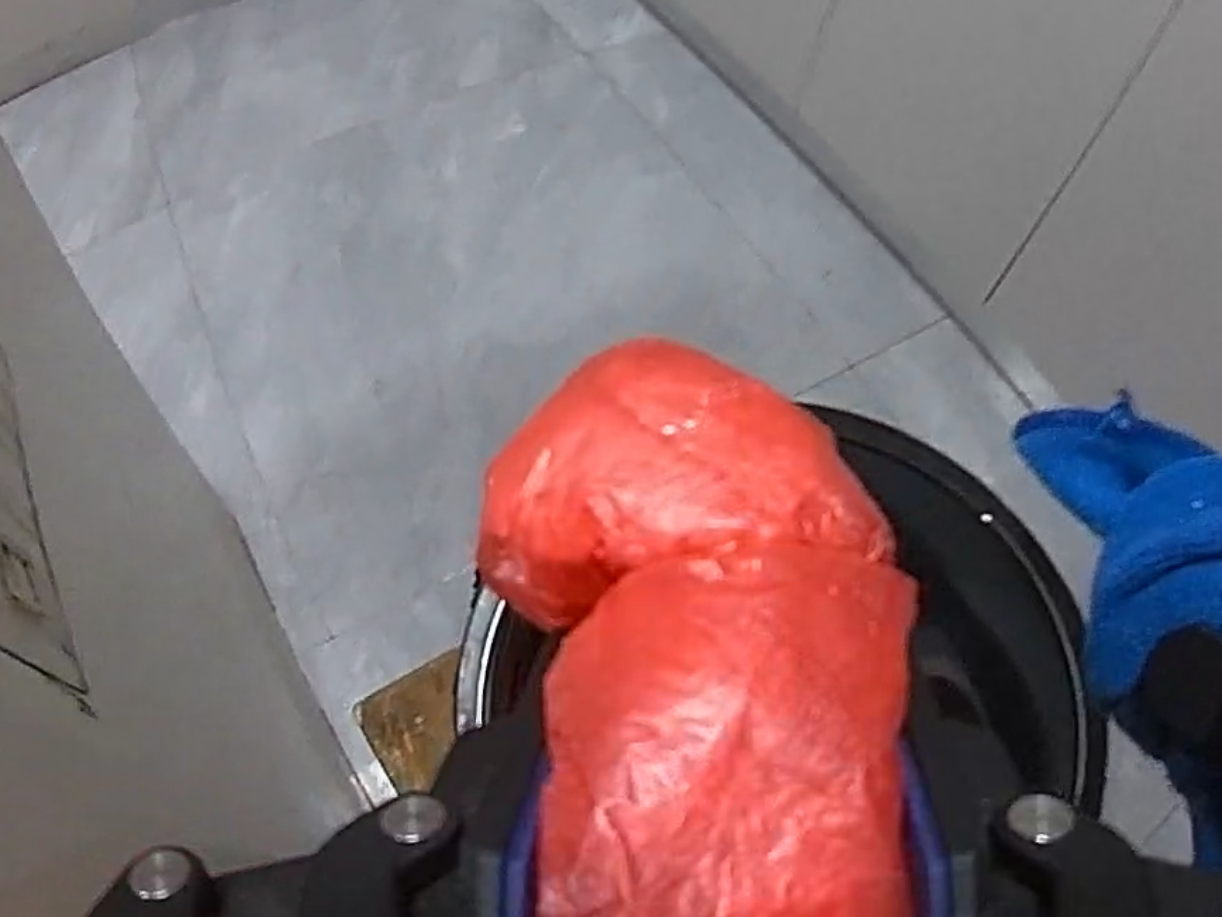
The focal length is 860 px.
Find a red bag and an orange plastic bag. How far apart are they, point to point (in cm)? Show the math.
Red bag: at (659, 452), depth ~ 10.8 cm
Orange plastic bag: at (721, 816), depth ~ 7.6 cm
Offset in the image plane ~ 3.5 cm
Depth offset = 10.8 - 7.6 = 3.2 cm
Distance = sqrt(offset in the image plane**2 + depth offset**2) = sqrt(3.5**2 + 3.2**2) = 4.7 cm
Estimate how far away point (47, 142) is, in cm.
114.7
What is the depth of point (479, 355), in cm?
111.5
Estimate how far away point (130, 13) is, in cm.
124.0
